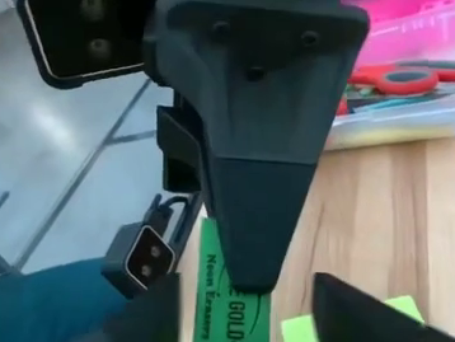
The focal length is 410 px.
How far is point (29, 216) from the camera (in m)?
2.290
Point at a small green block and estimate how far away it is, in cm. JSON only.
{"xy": [231, 326], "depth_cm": 11.0}
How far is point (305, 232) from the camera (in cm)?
30.5
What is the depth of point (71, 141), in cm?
273.7
